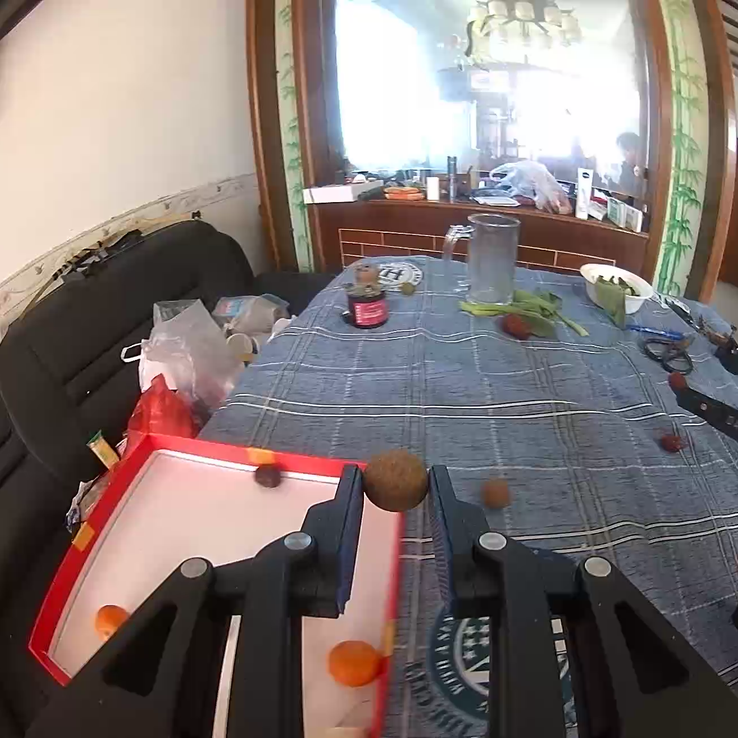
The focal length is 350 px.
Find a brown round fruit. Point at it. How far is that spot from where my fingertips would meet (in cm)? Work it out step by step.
Where the fingertips would meet: at (394, 475), depth ≈ 13.1 cm
Brown round fruit: at (393, 475), depth ≈ 11.3 cm
Forward = object depth - fingertip depth = 11.3 - 13.1 = -1.8 cm
Right of the fingertips ≈ 0.0 cm
Down from the fingertips ≈ -0.5 cm
Distance = sqrt(forward^2 + right^2 + down^2) = sqrt((-1.8)^2 + 0.0^2 + (-0.5)^2) = 1.9 cm
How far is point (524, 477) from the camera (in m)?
0.289
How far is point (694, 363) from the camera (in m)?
0.414
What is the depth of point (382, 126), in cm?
111.9
